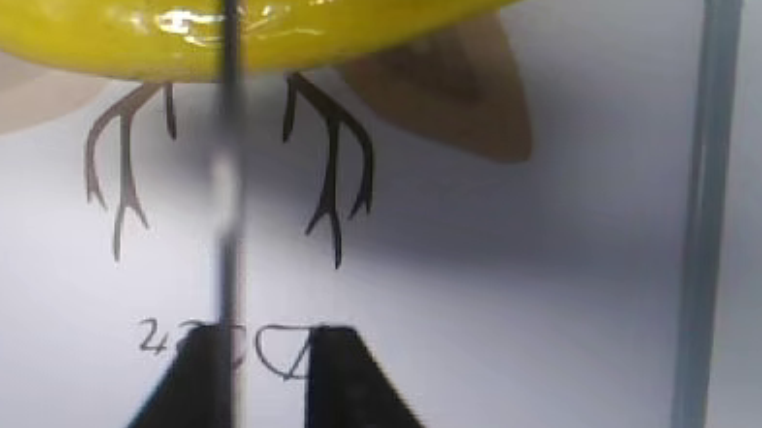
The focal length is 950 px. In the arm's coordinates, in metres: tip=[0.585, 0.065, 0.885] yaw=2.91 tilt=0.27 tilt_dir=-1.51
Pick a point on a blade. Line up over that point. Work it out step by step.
Blade: pixel (229, 101)
Where the gripper would land: (302, 234)
Offset right in the picture ≈ -0.018 m
Offset up in the picture ≈ 0.032 m
Picture right, in the arm's axes = (cos(yaw), sin(yaw)) = (cos(2.91), sin(2.91)) = (-0.973, 0.230)
Picture up, in the arm's axes = (-sin(yaw), cos(yaw)) = (-0.230, -0.973)
Move = offset right × picture right + offset up × picture up = -0.018 × (-0.973, 0.230) + 0.032 × (-0.230, -0.973) = (0.010, -0.035) m
Target = tip + move = (0.585, 0.065) + (0.010, -0.035) = (0.595, 0.030) m
Length of the move = √(0.010² + (-0.035)²) = 0.036 m
Lined up before the move (within 0.02 m)? 0.036 ≥ 0.02, so no
